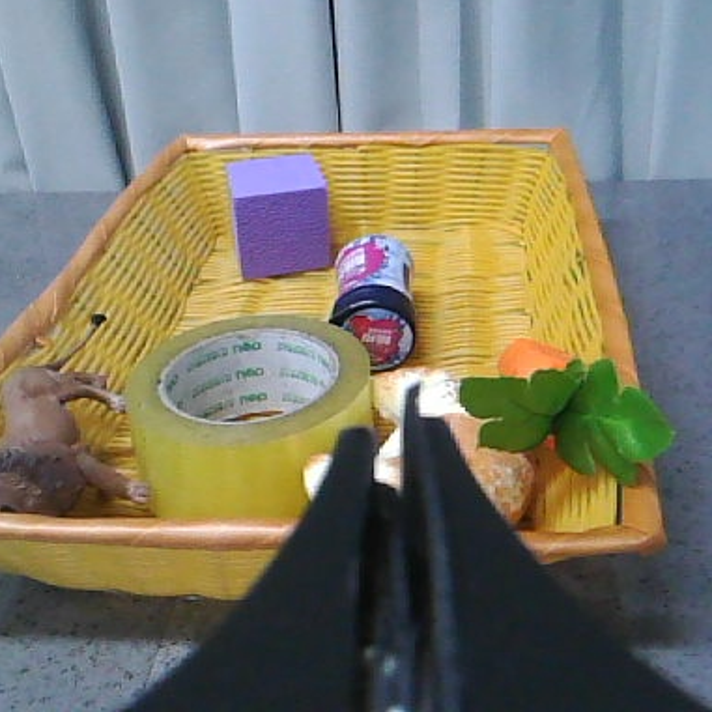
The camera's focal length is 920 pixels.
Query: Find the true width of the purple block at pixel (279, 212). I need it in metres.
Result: I'd say 0.059 m.
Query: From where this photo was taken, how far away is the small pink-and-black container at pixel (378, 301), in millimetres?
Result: 491 mm.
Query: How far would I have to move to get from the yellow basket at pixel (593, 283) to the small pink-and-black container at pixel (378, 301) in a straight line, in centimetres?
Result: They're about 11.3 cm apart.
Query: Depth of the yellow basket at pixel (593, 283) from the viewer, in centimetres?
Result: That's 45.6 cm.
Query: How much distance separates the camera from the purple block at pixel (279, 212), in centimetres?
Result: It's about 58.2 cm away.
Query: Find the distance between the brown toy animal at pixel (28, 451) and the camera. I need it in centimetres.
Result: 37.8 cm, roughly.
